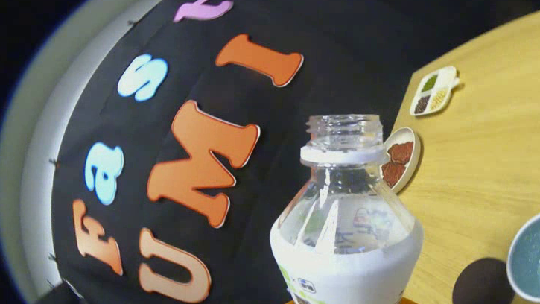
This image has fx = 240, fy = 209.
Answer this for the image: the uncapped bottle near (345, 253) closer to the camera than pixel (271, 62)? yep
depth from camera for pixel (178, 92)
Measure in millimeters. 720
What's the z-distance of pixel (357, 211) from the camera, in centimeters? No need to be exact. 7
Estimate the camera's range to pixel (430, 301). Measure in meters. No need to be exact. 0.22
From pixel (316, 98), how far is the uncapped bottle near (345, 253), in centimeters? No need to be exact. 68
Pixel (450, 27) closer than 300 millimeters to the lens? nope
